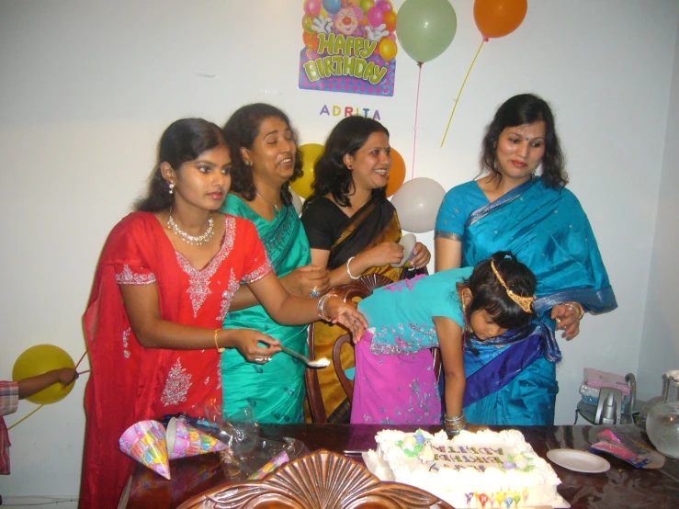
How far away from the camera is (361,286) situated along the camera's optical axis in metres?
2.04

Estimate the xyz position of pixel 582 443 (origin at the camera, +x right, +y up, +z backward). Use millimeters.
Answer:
(697, -542, -1412)

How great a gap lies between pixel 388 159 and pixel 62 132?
1655 millimetres

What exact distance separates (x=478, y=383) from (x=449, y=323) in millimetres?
401

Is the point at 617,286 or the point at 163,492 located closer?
the point at 163,492

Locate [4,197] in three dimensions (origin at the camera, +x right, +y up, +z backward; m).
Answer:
(-1.70, 0.29, -2.49)

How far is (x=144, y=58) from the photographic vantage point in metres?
2.52

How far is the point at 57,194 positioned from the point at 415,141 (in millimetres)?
1917

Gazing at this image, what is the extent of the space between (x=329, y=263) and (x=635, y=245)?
6.42ft

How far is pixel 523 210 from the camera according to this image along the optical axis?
2148 mm

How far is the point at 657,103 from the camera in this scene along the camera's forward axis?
289 centimetres

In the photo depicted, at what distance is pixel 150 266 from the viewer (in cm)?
158

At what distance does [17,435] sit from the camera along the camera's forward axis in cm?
260

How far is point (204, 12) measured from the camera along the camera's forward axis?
99.3 inches

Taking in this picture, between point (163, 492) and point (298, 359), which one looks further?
point (298, 359)

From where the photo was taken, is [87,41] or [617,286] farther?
[617,286]

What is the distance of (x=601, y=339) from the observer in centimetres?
302

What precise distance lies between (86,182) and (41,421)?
129 centimetres

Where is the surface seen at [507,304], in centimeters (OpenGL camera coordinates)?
(58, -17, -169)

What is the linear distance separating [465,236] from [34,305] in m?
2.20

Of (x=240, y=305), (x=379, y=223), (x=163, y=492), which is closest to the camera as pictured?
(x=163, y=492)

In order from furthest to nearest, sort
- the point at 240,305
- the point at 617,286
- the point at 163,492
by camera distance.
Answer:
the point at 617,286 > the point at 240,305 > the point at 163,492

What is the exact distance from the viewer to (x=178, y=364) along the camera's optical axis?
1674mm
